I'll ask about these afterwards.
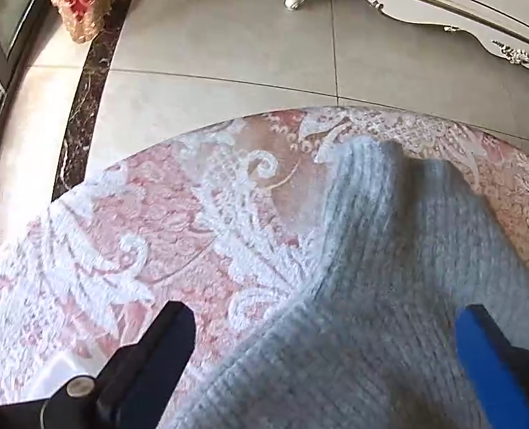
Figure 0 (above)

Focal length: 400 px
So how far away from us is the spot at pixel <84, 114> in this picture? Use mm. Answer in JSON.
{"value_mm": 968}

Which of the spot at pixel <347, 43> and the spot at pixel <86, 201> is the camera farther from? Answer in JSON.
{"value": "spot at pixel <347, 43>"}

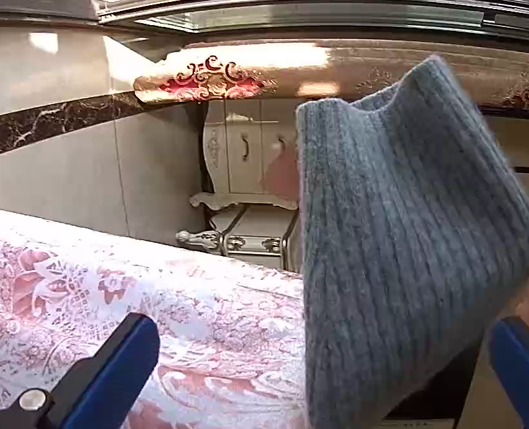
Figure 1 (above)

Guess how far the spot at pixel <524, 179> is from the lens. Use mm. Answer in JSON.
{"value_mm": 1771}

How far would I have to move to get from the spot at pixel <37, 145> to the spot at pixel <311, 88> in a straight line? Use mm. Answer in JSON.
{"value_mm": 753}

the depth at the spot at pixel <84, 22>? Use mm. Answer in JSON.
{"value_mm": 874}

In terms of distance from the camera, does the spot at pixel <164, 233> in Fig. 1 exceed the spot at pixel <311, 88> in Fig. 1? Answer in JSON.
{"value": true}

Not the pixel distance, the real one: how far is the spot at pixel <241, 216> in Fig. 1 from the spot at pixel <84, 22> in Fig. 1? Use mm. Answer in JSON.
{"value_mm": 1097}

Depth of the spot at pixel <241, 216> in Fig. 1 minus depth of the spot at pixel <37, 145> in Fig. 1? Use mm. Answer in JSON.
{"value_mm": 950}

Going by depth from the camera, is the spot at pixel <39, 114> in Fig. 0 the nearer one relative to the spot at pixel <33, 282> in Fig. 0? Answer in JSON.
{"value": false}

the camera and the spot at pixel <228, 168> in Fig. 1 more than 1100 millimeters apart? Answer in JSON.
{"value": true}

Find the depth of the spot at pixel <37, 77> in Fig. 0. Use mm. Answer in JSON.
{"value_mm": 961}

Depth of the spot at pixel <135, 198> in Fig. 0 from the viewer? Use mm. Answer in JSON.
{"value_mm": 208}

